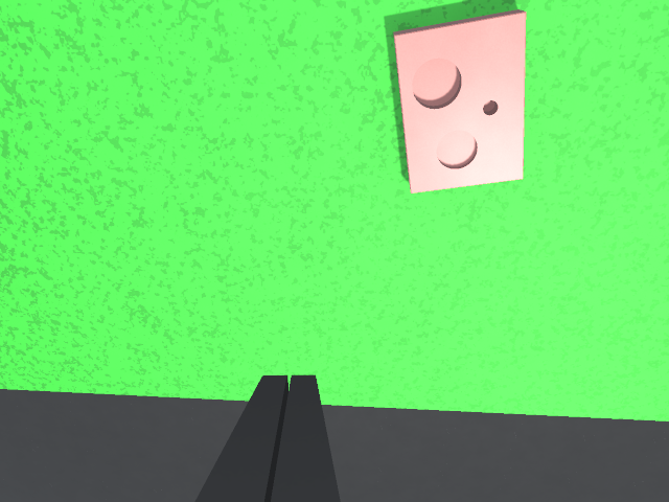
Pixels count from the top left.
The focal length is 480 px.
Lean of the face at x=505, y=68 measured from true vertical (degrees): 90
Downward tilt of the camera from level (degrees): 60
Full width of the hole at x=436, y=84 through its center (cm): 3
